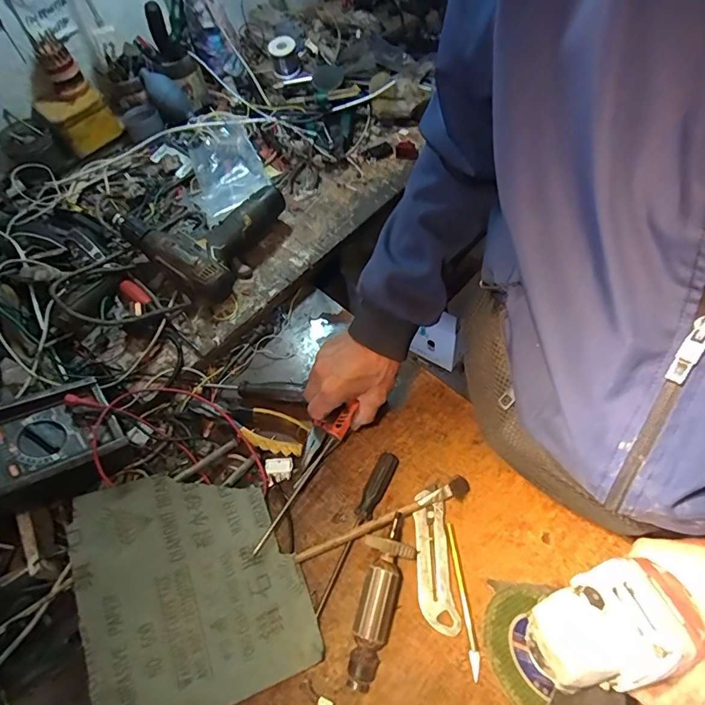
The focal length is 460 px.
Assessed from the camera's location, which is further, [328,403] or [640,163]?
[328,403]

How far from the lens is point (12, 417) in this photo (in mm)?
489

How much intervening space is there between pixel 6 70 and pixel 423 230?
77.3 centimetres

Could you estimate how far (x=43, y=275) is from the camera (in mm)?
608

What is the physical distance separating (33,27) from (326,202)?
0.525 meters

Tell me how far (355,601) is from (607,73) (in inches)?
18.00

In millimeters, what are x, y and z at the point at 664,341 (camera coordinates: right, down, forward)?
(162, -6, 240)

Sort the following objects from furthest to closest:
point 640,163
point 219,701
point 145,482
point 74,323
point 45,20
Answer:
point 45,20
point 74,323
point 145,482
point 219,701
point 640,163

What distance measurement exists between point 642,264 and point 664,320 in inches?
1.23

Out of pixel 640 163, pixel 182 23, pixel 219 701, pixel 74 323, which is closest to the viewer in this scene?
pixel 640 163

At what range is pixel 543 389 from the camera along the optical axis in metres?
0.309

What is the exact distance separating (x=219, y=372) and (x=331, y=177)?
377 mm

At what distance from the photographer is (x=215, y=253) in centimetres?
62.4

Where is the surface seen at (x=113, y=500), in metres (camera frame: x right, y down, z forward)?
(-0.237, 0.147, 0.459)

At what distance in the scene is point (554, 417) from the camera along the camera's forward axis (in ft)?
0.982

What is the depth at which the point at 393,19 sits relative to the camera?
3.071 ft

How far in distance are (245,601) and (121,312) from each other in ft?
1.342

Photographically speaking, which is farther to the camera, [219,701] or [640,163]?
[219,701]

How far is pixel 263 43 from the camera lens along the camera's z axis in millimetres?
896

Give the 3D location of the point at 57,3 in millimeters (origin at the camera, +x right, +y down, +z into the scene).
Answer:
(-465, -550, 729)

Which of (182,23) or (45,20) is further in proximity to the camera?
(182,23)

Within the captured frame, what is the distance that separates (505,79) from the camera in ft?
0.870

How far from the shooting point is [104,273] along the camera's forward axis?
625 mm
